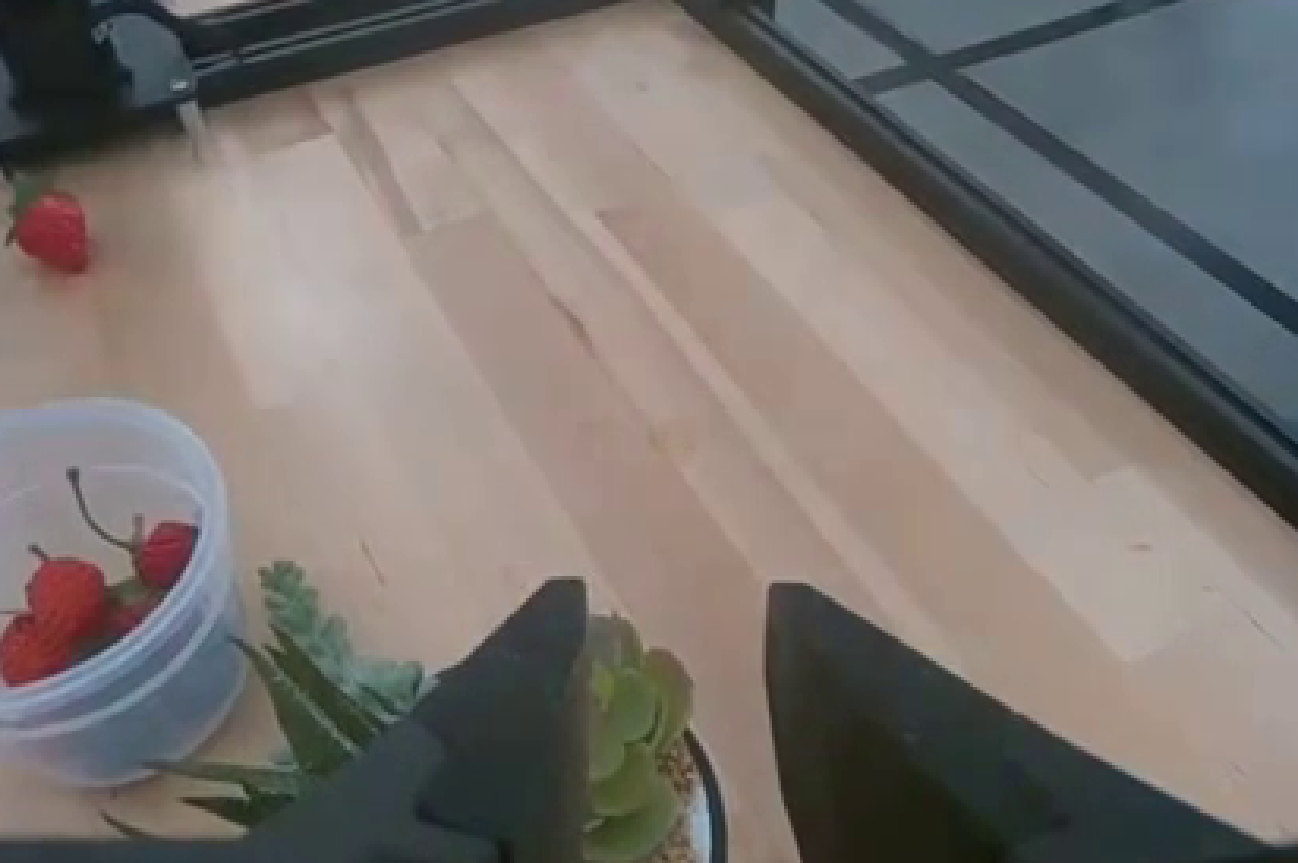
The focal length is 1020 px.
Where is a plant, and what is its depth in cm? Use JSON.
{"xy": [641, 688], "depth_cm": 25.8}
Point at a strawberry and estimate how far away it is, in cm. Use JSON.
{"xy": [45, 218], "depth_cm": 47.3}
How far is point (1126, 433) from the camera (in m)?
0.42
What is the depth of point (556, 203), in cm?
52.0
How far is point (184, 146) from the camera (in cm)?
55.6
